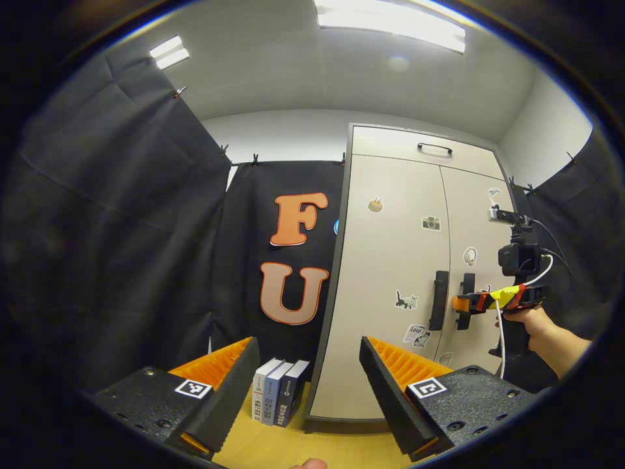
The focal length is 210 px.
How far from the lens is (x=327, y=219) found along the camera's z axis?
1.152 metres

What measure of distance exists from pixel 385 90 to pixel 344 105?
1.991ft

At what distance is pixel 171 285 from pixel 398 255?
915 mm

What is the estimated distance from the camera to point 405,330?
384 mm

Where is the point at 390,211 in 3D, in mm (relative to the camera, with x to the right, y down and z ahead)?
(192, -65, 482)

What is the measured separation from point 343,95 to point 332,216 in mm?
2023

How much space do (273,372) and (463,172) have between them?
94.8 cm

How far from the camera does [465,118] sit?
172.7cm

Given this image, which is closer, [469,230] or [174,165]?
[469,230]

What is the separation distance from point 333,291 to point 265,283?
722 millimetres

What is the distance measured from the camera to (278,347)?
3.146 feet

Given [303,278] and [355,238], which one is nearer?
[355,238]

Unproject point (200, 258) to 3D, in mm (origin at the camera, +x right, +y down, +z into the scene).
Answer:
(-589, 144, 974)

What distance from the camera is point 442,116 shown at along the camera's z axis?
73.95 inches

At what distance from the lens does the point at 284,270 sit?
108.8cm

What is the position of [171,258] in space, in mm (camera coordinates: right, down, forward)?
(-640, 124, 785)

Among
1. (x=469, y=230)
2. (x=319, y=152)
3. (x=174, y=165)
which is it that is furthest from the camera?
(x=319, y=152)

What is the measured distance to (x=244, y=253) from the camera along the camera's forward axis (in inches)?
44.16

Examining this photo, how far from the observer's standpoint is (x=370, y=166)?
0.533 metres

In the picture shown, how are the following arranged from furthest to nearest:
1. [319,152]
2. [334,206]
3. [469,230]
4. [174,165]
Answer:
1. [319,152]
2. [334,206]
3. [174,165]
4. [469,230]

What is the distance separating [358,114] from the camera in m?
2.164

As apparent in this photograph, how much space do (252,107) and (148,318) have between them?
9.887ft

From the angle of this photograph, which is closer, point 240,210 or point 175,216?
point 175,216
